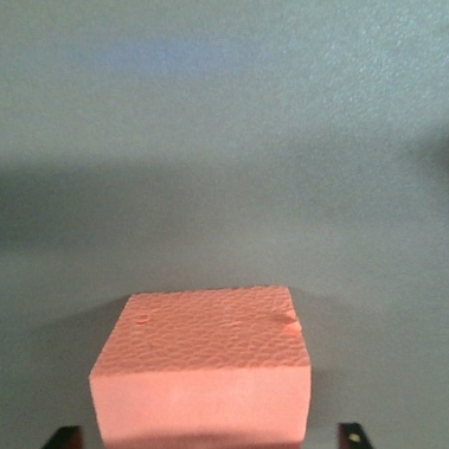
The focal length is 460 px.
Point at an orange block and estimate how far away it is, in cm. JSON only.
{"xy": [200, 395], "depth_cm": 11.9}
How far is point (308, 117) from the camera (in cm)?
15.8
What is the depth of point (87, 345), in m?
0.182
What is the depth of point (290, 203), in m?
0.166
